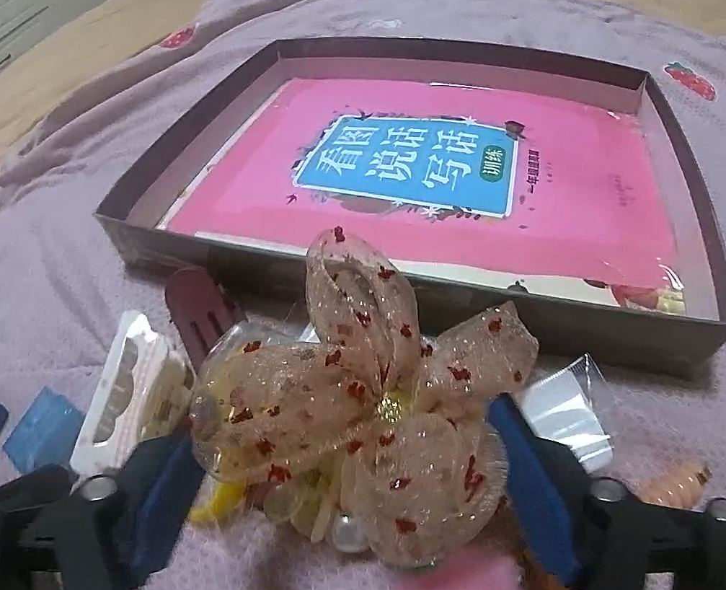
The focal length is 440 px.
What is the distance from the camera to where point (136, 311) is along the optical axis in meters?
0.176

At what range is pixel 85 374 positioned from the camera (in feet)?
0.623

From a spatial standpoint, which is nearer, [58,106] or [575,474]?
[575,474]

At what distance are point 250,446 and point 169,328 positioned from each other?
0.392 ft

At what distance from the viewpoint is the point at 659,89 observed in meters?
0.227

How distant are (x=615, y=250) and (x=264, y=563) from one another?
207 millimetres

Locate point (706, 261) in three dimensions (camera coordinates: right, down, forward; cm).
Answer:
(15.5, -1.4, 15.5)

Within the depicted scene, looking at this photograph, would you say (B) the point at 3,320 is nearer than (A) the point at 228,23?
Yes

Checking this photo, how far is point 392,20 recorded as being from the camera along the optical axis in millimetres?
393

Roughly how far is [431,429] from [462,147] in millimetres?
189

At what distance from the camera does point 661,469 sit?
0.429 feet

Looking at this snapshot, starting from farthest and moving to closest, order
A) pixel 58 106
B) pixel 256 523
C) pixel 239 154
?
pixel 58 106 → pixel 239 154 → pixel 256 523

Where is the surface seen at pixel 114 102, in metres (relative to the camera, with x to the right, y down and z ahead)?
(-0.235, -0.182, 0.342)

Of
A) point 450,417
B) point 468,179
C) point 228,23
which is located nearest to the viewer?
point 450,417

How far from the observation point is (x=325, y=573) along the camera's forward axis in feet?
0.426

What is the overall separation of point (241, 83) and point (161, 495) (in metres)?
0.306

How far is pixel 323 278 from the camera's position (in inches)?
5.59

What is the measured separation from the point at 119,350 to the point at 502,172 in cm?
21.4

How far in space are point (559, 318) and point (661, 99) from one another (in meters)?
0.203

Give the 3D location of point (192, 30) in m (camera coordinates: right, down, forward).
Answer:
(-0.200, -0.312, 0.427)

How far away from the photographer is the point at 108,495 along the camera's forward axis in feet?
0.227

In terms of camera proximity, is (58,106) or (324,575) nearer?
(324,575)

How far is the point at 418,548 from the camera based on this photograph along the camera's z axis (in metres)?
0.093
